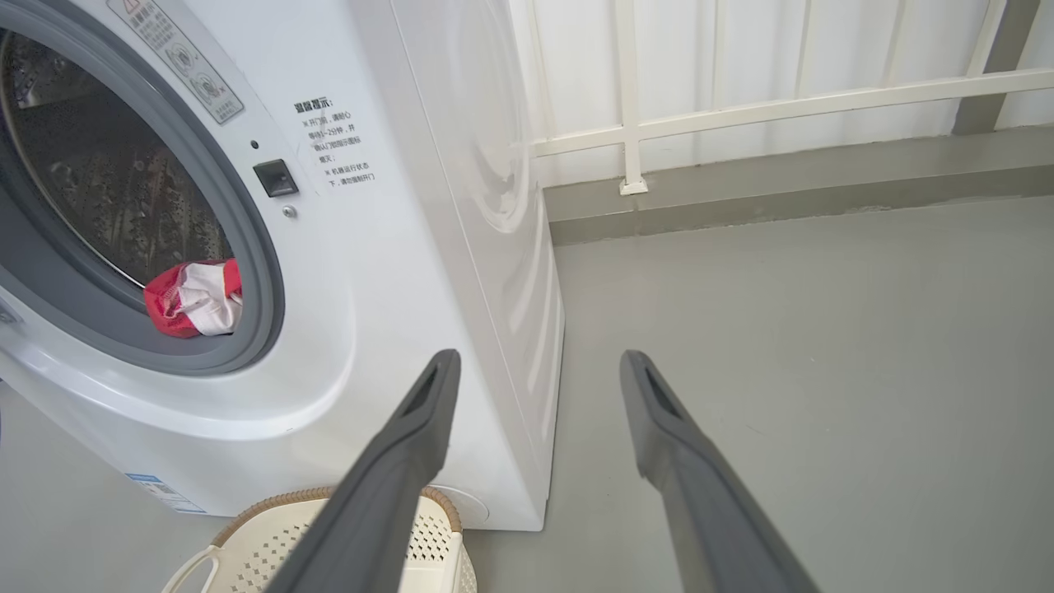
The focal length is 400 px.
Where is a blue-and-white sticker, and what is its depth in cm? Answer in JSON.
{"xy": [155, 487], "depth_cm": 57.2}
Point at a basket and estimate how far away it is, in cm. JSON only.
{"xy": [247, 553], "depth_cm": 46.0}
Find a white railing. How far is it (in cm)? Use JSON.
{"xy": [635, 126], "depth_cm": 103.5}
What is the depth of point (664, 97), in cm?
102.1
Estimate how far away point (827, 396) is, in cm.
58.5
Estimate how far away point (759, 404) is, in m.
0.602
